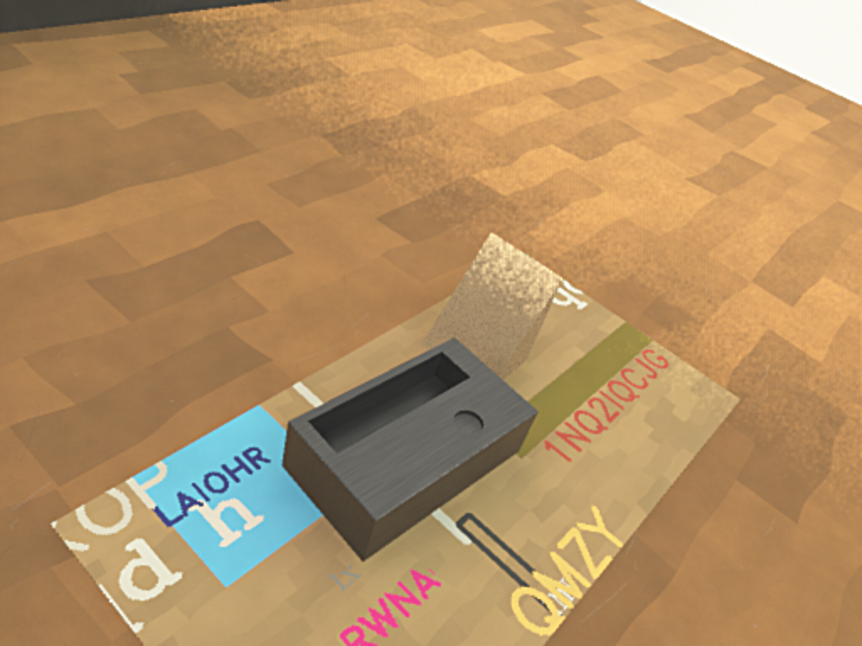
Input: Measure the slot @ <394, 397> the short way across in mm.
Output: 25 millimetres.
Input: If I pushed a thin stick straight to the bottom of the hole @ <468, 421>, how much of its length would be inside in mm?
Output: 3 millimetres.
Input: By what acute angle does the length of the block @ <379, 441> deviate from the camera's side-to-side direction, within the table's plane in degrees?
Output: 43 deg.
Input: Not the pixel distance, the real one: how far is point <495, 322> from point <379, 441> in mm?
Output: 138 millimetres.
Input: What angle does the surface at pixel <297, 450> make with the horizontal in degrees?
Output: 90 deg.
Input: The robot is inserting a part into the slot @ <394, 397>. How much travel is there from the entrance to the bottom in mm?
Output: 21 millimetres.
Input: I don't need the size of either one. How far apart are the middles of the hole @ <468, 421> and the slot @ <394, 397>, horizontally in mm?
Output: 44 millimetres.
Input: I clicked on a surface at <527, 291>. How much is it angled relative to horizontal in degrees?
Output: 57 deg.
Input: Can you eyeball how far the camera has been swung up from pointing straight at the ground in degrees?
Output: 50 deg.
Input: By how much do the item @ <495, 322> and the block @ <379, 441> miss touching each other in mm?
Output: 15 millimetres.
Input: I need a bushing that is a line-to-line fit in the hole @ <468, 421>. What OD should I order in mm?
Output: 17 millimetres.
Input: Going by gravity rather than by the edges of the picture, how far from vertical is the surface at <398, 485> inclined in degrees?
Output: 90 deg.
